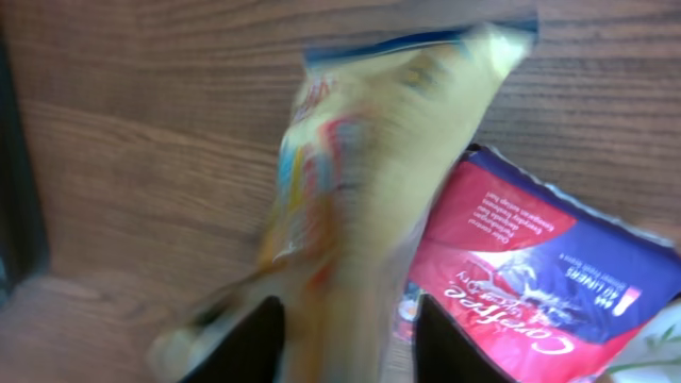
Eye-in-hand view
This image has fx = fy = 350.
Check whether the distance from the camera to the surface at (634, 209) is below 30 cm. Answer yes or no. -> Yes
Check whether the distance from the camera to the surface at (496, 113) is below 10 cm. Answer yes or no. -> No
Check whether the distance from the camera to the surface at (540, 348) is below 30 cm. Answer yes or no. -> Yes
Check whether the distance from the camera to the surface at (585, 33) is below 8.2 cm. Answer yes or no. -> No
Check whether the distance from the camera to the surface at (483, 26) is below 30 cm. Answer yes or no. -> Yes
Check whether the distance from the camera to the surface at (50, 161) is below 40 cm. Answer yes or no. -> Yes
